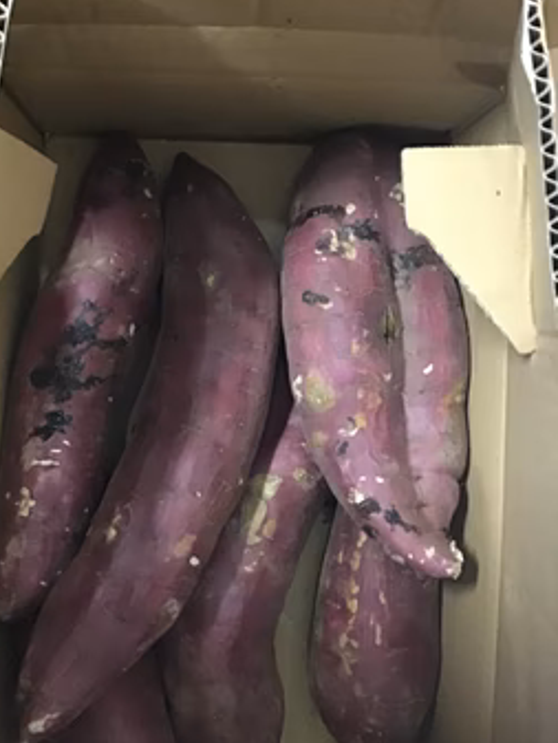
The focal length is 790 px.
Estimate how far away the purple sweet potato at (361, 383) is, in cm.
34.5
